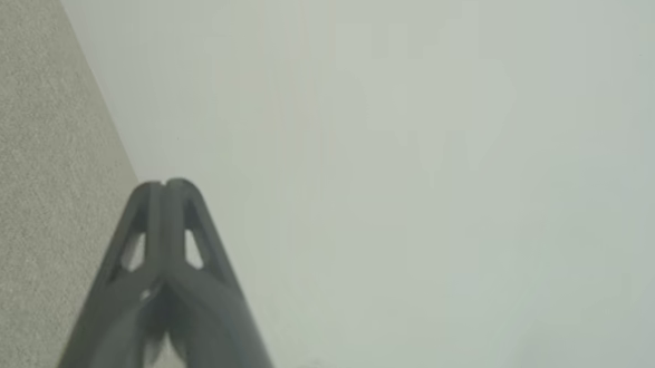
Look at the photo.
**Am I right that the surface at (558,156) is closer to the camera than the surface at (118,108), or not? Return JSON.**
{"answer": false}

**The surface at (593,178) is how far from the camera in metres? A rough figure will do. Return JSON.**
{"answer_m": 0.79}

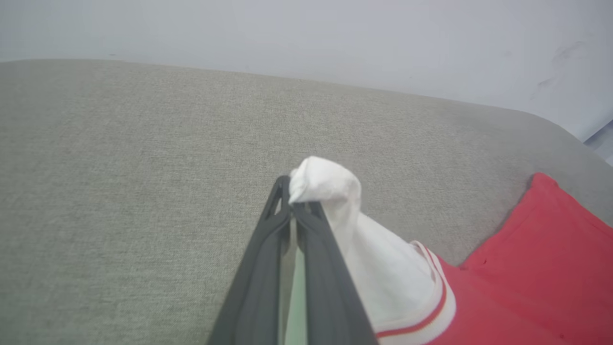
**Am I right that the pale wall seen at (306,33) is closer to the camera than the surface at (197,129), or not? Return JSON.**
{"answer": false}

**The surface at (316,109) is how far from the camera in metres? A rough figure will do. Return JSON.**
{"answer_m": 0.32}

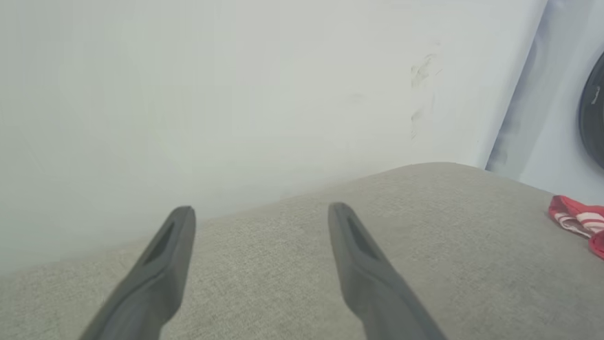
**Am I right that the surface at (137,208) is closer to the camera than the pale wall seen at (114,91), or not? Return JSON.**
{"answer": false}

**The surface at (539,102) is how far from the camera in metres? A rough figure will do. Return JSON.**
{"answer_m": 0.95}

